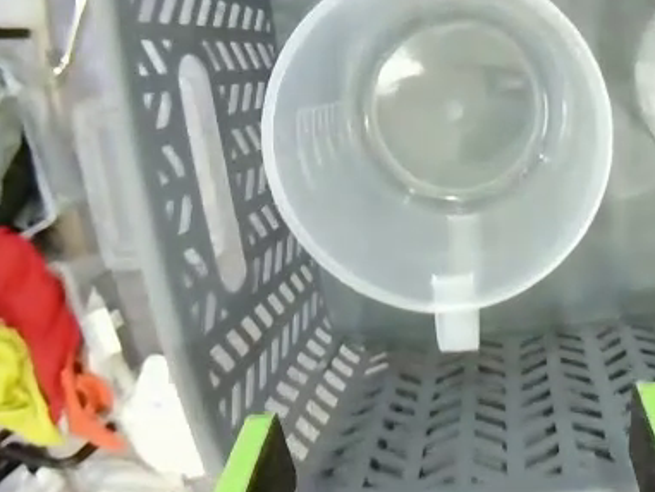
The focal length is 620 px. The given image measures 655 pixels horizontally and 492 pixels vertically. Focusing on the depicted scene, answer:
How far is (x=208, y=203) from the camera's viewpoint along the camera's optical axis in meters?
0.213

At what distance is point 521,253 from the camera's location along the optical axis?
186mm

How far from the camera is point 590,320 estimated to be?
276mm

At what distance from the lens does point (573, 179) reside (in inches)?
7.21

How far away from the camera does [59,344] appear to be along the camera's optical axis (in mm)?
1249

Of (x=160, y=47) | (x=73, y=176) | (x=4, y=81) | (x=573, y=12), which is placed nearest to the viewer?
(x=160, y=47)

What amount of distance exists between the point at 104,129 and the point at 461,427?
50.59 inches

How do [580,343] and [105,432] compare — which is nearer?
[580,343]

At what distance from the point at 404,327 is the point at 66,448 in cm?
144.5

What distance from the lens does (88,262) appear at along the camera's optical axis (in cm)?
137.2

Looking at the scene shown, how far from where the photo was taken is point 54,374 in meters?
1.240

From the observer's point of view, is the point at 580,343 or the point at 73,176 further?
the point at 73,176

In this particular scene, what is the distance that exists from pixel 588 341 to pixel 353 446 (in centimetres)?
11.6

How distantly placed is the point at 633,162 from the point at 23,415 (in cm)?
138.5

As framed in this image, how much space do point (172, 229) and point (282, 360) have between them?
0.088 meters

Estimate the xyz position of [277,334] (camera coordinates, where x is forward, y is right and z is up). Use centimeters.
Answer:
(25.4, -2.1, -3.6)

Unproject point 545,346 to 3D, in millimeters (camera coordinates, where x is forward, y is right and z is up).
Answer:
(262, 96, -45)

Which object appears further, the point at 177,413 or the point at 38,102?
the point at 177,413

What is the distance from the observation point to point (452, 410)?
0.234 meters

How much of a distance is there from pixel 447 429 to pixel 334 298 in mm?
99

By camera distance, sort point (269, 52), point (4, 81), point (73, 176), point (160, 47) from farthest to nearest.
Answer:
point (73, 176)
point (4, 81)
point (269, 52)
point (160, 47)

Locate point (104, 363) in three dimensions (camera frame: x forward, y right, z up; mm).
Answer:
(1329, -505, -261)

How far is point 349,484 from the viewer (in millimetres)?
203
